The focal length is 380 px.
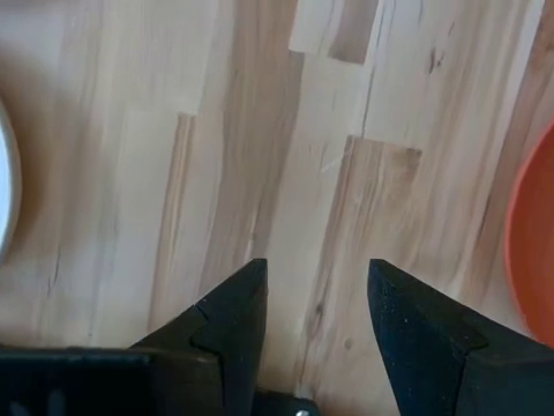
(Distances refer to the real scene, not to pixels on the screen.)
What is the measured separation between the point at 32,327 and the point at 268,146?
0.196 metres

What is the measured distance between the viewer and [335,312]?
0.756 ft

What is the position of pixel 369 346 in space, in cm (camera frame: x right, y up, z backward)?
(5.8, -8.7, -23.2)

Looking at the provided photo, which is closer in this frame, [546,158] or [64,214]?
[546,158]

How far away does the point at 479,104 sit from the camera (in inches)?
8.17

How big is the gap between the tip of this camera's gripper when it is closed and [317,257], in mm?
119

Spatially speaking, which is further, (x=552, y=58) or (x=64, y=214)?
(x=64, y=214)

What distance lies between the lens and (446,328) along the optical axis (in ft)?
0.214

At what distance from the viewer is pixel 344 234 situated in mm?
224

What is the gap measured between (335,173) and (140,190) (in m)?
0.119

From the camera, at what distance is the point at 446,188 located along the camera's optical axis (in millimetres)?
215

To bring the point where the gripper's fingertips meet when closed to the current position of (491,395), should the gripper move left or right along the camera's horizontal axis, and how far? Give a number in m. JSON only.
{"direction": "right", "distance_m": 0.017}

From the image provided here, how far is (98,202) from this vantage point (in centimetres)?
23.4

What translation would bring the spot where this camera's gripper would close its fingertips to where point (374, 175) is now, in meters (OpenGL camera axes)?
(0.044, 0.039, -0.109)

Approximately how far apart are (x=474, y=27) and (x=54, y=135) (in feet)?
0.829

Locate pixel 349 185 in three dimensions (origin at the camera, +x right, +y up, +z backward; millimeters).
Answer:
(43, 13, -220)

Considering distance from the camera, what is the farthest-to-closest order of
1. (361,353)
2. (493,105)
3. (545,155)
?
1. (361,353)
2. (493,105)
3. (545,155)

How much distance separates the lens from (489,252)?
218 mm

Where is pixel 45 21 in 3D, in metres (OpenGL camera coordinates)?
(-0.136, 0.109, -0.222)

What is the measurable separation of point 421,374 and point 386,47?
0.186 m

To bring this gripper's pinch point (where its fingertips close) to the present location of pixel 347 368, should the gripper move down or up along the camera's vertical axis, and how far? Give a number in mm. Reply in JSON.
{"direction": "down", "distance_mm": 81}

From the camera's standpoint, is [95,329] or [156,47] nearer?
[156,47]

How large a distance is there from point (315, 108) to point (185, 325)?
0.567 ft

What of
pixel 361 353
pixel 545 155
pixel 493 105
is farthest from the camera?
pixel 361 353

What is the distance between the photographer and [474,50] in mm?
204

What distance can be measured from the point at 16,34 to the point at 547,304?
0.341 metres

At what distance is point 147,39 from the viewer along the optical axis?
21.9cm
